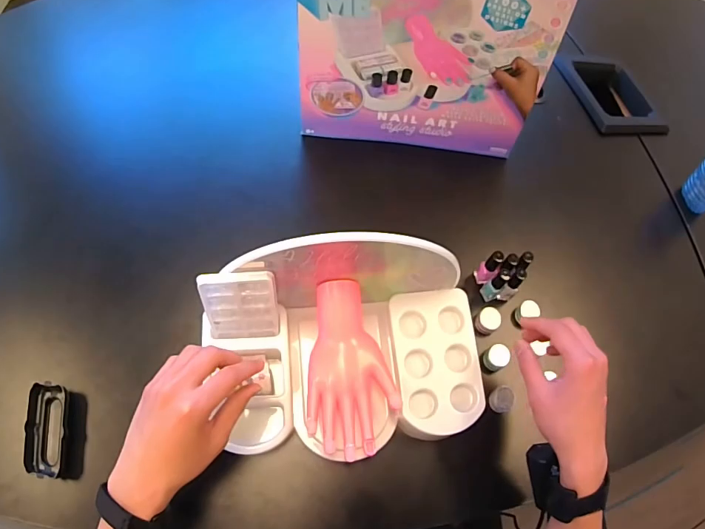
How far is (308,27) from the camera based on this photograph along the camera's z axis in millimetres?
464

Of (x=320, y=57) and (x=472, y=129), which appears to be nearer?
(x=320, y=57)

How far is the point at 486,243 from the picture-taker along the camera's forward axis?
0.609 m

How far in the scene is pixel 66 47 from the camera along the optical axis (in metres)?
1.495

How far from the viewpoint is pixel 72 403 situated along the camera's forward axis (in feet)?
1.447

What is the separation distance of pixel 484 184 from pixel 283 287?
0.344 meters

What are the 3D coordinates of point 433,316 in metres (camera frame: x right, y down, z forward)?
(0.088, 0.056, 0.482)

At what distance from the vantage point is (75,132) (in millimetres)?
1740

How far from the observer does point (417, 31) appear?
46.2 cm

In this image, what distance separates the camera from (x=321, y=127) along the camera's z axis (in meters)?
0.613

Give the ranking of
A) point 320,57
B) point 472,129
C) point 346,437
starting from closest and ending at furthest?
point 346,437, point 320,57, point 472,129

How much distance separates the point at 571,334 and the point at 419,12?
36.2 centimetres

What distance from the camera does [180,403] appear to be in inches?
12.08

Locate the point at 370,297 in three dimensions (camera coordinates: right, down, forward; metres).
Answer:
(0.020, 0.035, 0.495)

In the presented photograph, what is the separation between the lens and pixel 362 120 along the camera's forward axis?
603 mm

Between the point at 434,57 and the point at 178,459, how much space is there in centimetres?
49.2

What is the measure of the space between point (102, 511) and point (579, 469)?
1.325ft

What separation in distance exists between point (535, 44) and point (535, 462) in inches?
17.84

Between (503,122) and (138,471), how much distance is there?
23.24 inches

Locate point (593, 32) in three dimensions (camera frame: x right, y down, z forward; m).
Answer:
(0.631, -0.559, 0.919)

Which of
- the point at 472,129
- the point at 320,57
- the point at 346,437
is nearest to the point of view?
the point at 346,437

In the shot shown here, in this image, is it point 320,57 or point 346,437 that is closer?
point 346,437
